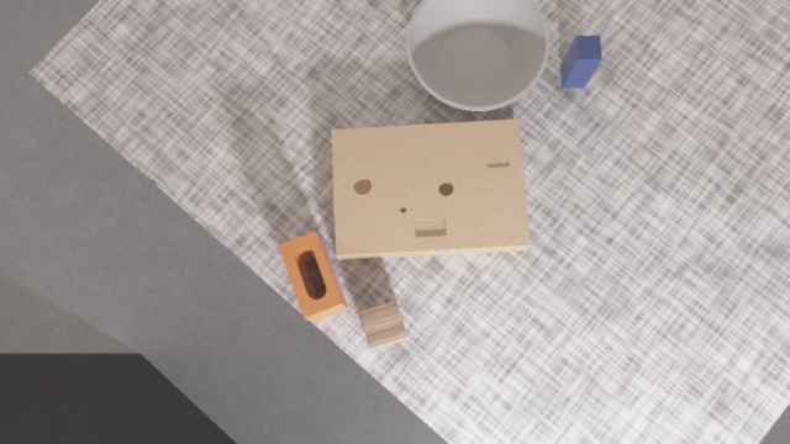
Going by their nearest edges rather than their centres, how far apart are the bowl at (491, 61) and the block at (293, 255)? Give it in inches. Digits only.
6.2

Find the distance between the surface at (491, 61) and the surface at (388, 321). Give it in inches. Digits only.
10.3

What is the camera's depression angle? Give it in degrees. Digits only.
79

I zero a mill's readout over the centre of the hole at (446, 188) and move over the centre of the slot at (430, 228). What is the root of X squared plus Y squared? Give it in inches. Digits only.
1.5

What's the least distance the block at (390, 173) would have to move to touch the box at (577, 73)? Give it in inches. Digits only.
2.3

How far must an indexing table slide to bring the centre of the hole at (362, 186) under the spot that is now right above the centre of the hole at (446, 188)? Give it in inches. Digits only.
2.8

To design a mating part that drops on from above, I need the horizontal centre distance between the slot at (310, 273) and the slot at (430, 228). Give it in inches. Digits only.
4.2

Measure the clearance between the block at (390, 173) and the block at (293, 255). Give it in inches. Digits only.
0.3

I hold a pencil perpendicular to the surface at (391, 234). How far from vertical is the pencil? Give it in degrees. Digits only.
0

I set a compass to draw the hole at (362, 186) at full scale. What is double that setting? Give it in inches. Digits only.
0.6

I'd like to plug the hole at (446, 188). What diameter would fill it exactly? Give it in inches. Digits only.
0.5

